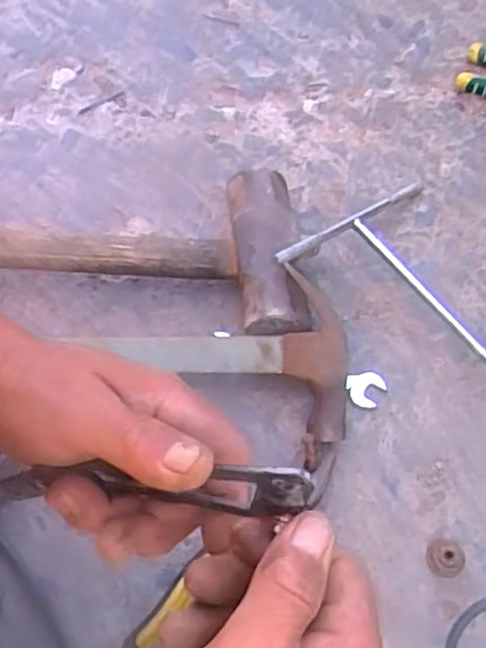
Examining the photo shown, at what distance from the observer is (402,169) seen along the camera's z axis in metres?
0.617

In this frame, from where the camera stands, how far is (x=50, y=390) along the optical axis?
26.8 cm

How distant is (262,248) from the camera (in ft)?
1.687

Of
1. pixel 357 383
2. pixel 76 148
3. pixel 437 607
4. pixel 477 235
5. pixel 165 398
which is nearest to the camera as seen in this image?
pixel 165 398

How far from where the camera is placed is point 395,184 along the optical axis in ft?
1.993

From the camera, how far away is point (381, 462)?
1.638 ft

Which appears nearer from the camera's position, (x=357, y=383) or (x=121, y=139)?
(x=357, y=383)

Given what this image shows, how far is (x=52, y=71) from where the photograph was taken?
2.262 feet

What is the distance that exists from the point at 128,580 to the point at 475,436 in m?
0.279

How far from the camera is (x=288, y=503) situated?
253 mm

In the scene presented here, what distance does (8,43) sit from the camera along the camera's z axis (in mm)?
705

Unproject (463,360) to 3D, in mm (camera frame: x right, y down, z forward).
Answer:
(173, 30, 531)

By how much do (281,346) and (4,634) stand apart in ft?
0.928

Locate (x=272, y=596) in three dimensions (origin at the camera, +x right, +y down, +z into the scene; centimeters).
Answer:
(1.0, 9.1, 21.7)

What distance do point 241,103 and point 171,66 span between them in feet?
0.276

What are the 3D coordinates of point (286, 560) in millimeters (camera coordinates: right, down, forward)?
(15, 82, 226)

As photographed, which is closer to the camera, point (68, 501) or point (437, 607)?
point (68, 501)

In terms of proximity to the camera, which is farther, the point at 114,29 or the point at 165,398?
the point at 114,29

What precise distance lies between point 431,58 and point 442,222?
18.6cm

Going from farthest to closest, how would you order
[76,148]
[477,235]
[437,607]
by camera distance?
[76,148] > [477,235] > [437,607]

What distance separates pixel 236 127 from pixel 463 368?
31.1 cm

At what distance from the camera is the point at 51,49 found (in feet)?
2.302

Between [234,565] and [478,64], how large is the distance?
0.571 m
